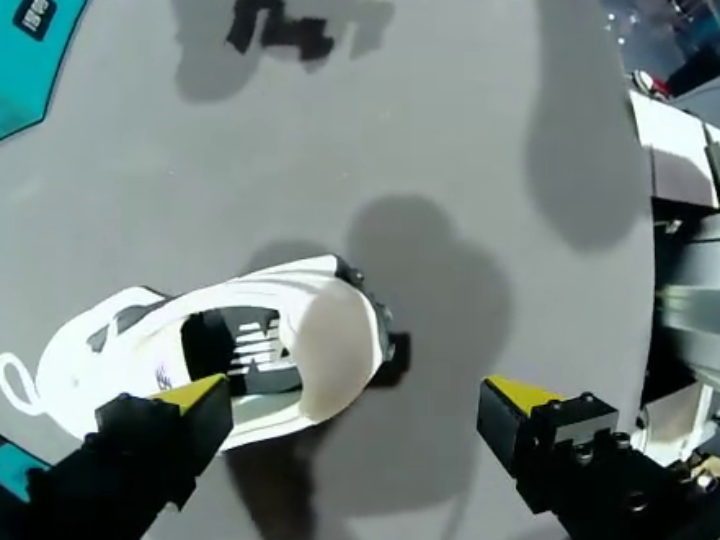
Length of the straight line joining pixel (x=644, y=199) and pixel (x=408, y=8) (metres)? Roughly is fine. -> roughly 0.27 metres
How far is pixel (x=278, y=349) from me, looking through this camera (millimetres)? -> roughly 202 millimetres
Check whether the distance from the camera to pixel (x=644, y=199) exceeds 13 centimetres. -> yes
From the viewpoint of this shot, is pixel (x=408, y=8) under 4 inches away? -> no
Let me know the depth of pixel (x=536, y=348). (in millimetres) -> roughly 238 millimetres
